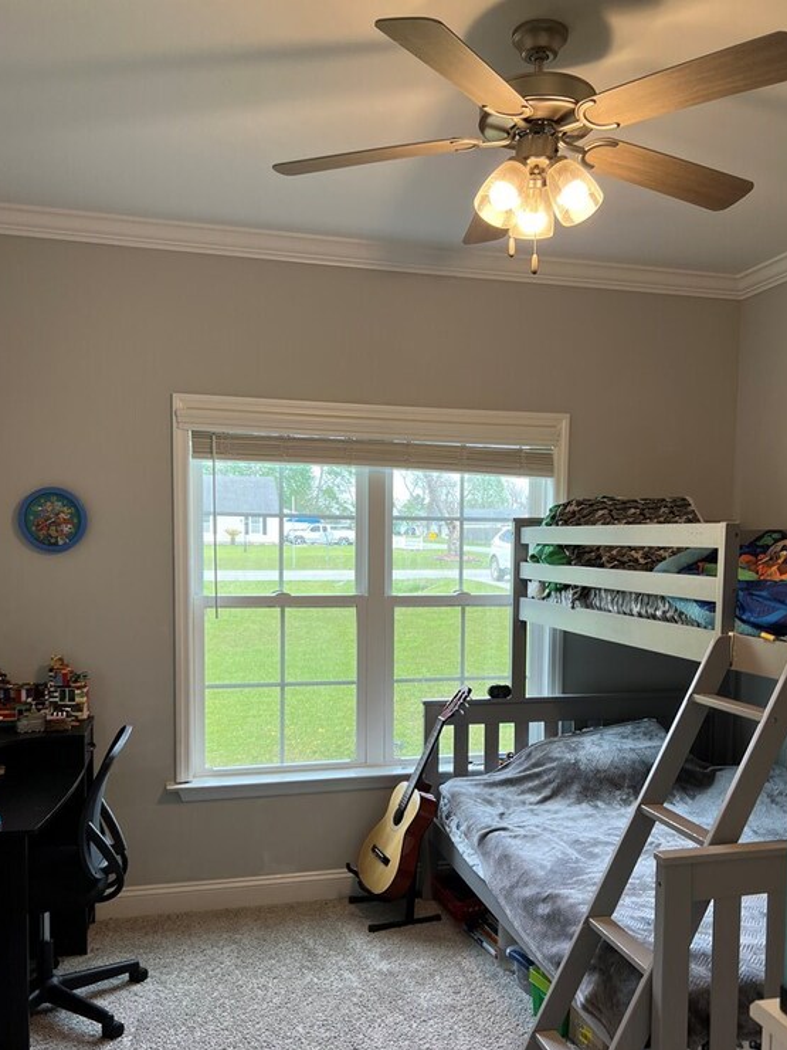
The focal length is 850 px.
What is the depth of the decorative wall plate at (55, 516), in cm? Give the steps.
Edge pixels: (14, 520), (88, 520)
True span ~ 26.7 cm
Apparent span = 88 - 14 = 74 px
Distance = focal length * true span / apparent span = 850 * 26.7 / 74 = 306.7 cm
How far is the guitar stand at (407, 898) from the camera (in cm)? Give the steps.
Edge pixels: (349, 903), (433, 903)
True span ~ 31.9 cm
Apparent span = 433 - 349 = 84 px
Distance = focal length * true span / apparent span = 850 * 31.9 / 84 = 322.8 cm
